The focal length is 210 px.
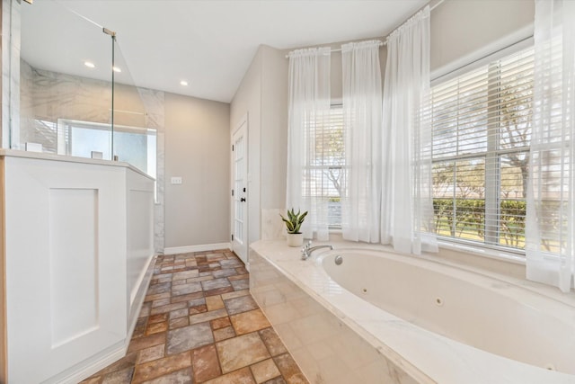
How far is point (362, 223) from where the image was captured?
6.49 ft

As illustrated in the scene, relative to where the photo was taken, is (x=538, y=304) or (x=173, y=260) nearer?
(x=538, y=304)

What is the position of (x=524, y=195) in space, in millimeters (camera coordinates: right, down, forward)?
(1393, 21, 1241)

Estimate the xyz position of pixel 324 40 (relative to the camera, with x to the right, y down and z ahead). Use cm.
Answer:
(37, -152, 211)

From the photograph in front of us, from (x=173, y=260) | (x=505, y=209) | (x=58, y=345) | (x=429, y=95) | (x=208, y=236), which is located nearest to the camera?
(x=58, y=345)

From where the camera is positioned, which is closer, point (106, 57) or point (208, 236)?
point (106, 57)

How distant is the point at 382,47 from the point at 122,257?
2695 mm

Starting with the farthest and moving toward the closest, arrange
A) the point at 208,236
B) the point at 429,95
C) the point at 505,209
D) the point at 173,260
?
the point at 208,236 → the point at 173,260 → the point at 429,95 → the point at 505,209

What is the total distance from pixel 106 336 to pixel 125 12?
2428 millimetres

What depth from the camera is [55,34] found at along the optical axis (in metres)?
1.49

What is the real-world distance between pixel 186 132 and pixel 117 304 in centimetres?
273

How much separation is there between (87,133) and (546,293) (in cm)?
280

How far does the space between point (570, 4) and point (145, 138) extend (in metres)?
3.62

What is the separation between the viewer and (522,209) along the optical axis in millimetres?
1257

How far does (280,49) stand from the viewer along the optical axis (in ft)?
7.39

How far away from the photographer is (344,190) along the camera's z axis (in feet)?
6.73

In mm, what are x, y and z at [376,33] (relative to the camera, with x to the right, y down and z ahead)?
(844, -1494, 1992)

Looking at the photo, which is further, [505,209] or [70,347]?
[505,209]

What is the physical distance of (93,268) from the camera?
3.40 ft

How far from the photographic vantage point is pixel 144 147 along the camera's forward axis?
266 centimetres

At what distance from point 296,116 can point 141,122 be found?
208 centimetres

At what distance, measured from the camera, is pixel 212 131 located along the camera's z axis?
3.46 m

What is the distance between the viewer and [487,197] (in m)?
1.41
